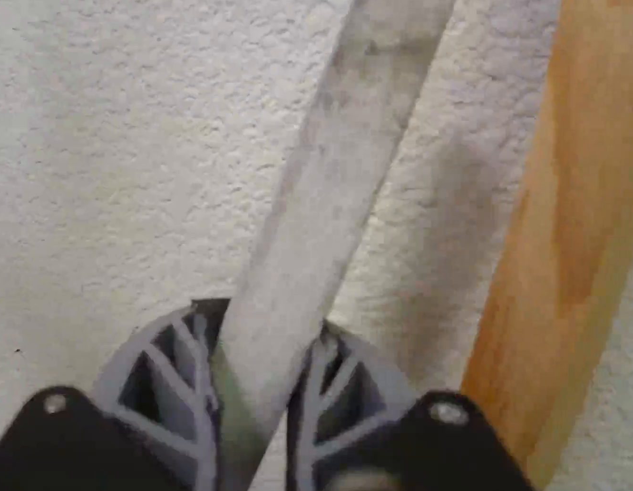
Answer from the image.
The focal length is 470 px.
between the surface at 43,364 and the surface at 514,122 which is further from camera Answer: That would be the surface at 43,364.
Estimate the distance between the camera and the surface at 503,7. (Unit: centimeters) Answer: The depth is 12.0 cm.
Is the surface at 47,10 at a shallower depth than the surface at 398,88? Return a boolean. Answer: False
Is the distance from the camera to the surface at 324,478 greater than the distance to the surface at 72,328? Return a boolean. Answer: False
